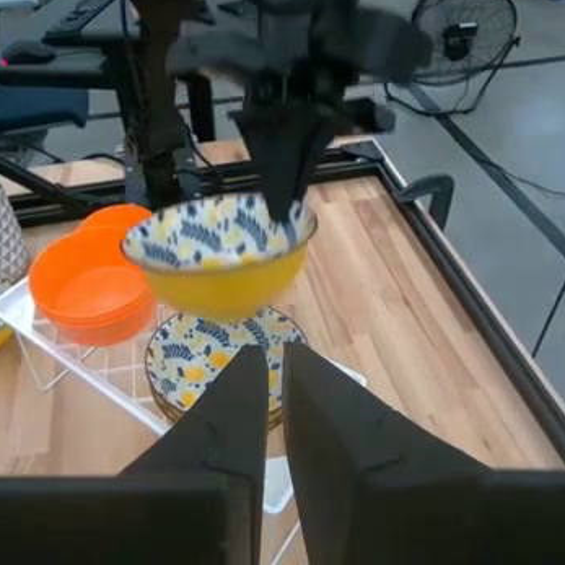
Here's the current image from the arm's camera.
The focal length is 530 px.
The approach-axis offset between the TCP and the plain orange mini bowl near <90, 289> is 38.4 centimeters.
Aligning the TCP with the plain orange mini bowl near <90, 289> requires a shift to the left.
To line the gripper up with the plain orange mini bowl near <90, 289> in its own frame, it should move 14.2 centimeters left and 13.9 centimeters down.
